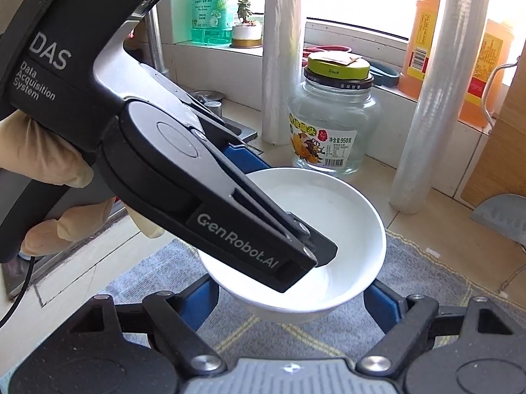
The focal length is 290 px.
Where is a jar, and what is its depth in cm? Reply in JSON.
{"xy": [335, 111], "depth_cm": 29.6}
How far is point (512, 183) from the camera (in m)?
0.23
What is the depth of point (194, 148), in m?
0.09
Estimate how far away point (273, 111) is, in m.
0.39
